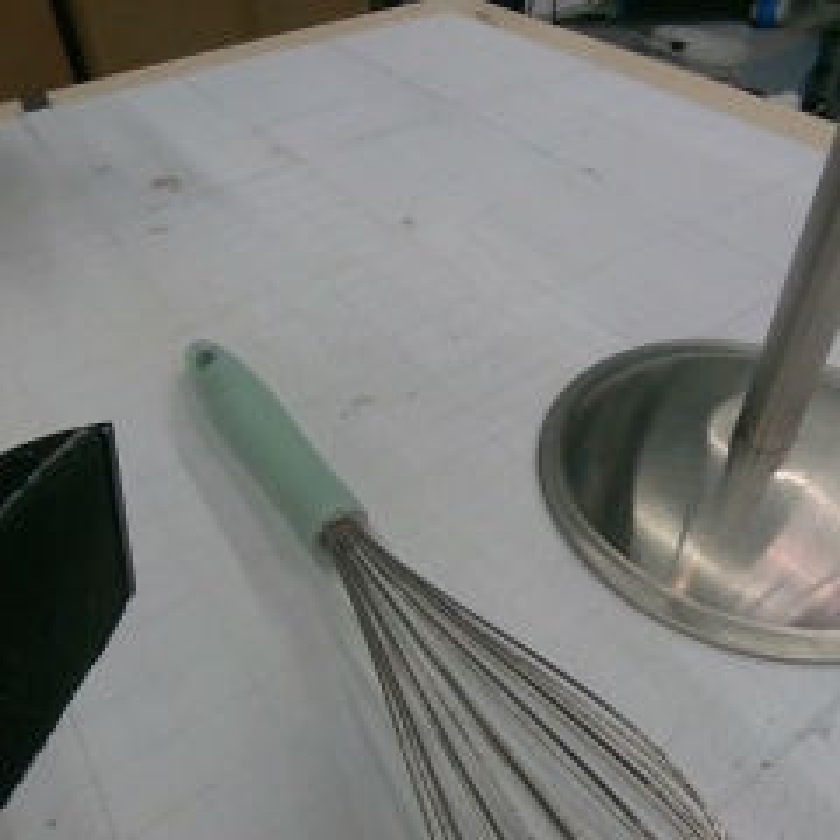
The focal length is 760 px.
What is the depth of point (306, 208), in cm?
42.9
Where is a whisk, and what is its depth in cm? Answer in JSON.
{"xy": [533, 764], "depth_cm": 19.8}
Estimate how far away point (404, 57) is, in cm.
60.6
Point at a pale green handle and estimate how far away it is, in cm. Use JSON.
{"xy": [253, 425], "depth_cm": 26.6}
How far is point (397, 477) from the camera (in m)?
0.274
